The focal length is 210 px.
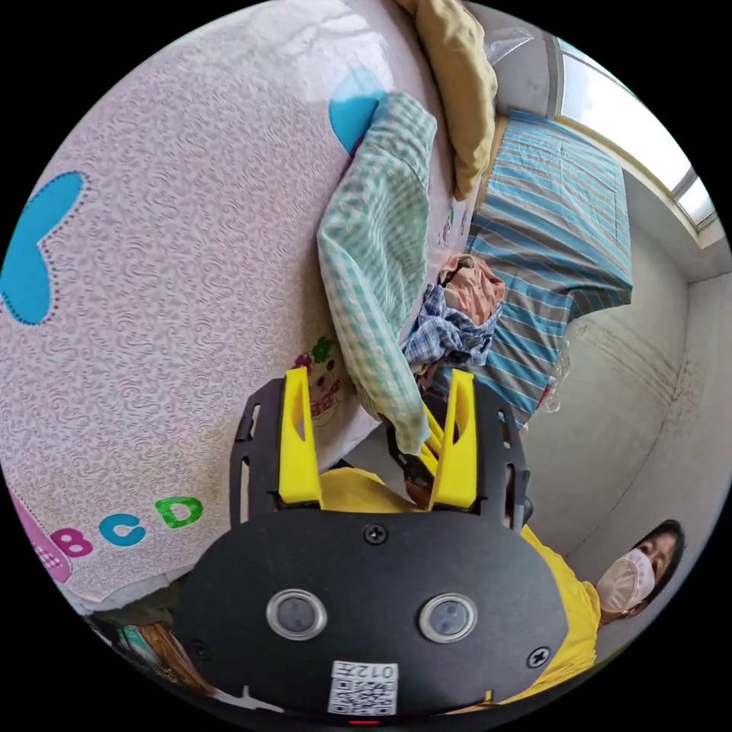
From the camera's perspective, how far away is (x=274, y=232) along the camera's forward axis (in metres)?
0.146

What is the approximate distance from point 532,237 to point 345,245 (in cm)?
122.7

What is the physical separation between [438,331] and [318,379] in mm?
454

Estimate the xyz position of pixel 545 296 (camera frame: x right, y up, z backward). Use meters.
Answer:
(0.967, 0.417, -0.896)

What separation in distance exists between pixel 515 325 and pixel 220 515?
4.468ft

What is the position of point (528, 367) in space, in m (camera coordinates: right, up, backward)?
(0.904, 0.030, -1.019)

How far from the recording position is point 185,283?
10.3cm

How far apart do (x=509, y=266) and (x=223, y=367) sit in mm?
1347

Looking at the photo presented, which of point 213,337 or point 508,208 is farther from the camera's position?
point 508,208

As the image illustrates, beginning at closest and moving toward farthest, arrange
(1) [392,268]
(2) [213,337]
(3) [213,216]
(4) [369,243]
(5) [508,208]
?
(3) [213,216] < (2) [213,337] < (4) [369,243] < (1) [392,268] < (5) [508,208]

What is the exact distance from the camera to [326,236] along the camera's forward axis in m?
0.172

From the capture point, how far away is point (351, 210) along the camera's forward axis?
0.552 feet

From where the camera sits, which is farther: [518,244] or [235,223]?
[518,244]

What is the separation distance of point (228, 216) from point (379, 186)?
15.0 centimetres

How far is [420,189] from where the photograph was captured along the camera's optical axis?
20.6 cm

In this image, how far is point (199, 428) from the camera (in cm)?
14.7

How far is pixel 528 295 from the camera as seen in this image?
94.6 centimetres

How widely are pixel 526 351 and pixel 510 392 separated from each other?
249 millimetres

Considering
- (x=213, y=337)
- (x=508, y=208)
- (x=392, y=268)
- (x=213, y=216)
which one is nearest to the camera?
(x=213, y=216)

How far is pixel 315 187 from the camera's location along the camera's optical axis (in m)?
0.152

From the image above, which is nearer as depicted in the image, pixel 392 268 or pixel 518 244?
pixel 392 268

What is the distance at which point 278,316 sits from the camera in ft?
0.626

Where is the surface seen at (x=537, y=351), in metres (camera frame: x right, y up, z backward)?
(0.946, 0.115, -0.982)
